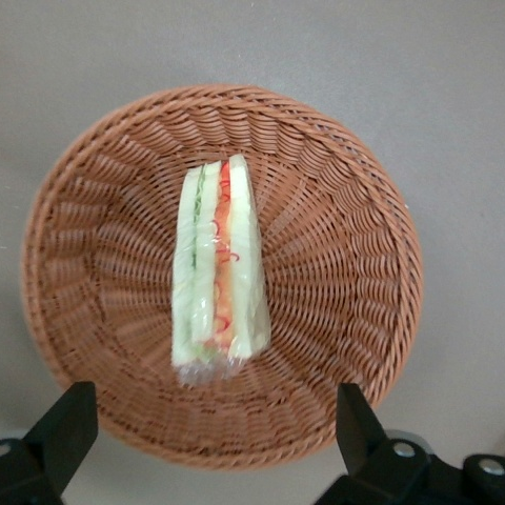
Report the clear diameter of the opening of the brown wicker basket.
273 millimeters

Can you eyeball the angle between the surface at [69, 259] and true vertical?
30 degrees

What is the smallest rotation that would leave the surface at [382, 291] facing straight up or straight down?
65 degrees

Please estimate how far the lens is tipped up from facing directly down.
12 degrees

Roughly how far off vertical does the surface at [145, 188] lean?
85 degrees

